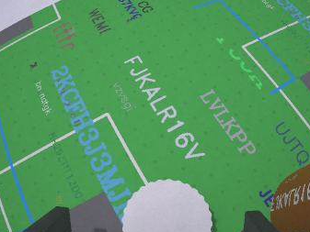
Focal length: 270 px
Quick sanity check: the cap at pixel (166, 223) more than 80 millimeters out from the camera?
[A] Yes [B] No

A

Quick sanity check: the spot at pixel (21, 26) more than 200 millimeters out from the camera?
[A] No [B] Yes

B

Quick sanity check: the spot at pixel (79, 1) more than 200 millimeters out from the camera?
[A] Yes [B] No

A

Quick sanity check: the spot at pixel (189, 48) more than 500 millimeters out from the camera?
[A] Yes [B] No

B

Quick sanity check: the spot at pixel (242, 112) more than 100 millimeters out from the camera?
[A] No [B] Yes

B

